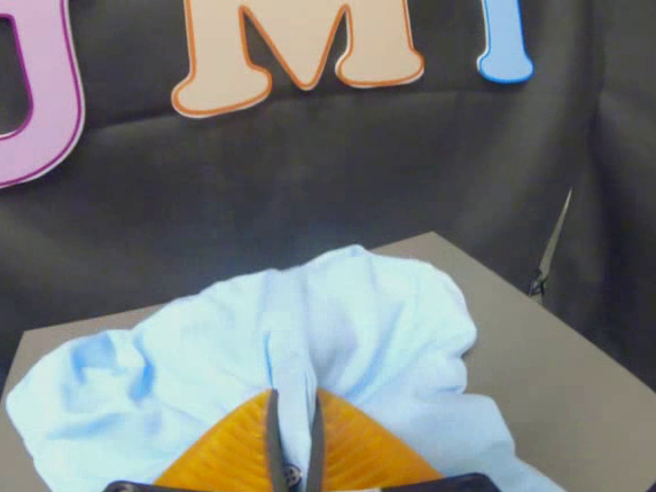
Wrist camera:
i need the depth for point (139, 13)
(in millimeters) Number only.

293

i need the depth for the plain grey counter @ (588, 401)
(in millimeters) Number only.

160

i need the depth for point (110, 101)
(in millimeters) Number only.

342

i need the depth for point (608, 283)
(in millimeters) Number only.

904

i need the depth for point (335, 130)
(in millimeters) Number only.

472

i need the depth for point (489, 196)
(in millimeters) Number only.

653

